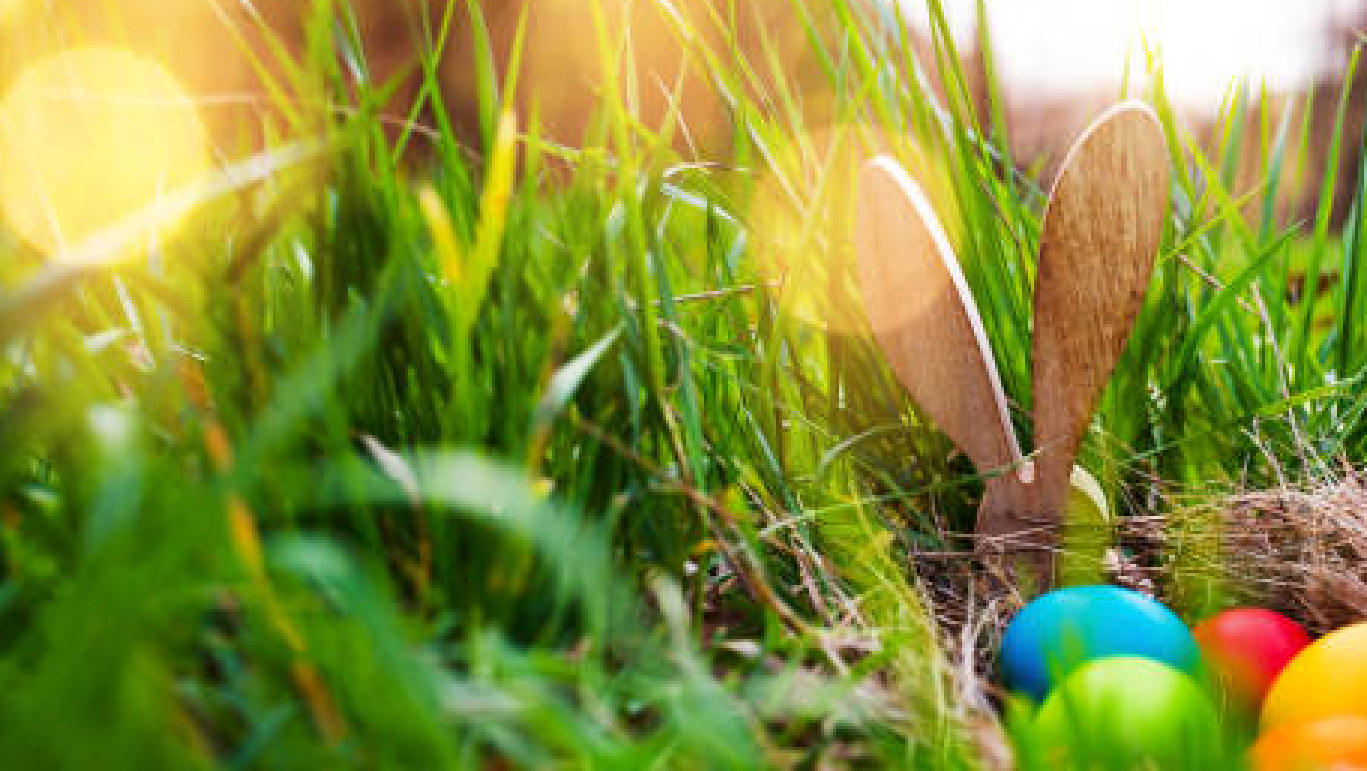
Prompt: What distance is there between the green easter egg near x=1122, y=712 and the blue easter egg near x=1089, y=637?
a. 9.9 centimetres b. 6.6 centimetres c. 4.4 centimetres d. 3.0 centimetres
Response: b

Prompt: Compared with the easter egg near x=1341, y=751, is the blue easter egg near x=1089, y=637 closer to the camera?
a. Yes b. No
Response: b

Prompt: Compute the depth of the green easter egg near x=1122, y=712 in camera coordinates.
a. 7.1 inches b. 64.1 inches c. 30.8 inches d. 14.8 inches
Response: d

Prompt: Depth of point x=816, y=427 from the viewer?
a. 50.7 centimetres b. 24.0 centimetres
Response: a

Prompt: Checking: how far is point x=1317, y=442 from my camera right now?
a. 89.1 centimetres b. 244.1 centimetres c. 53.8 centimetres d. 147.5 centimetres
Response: c

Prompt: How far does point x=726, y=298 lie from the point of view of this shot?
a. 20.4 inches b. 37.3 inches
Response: a

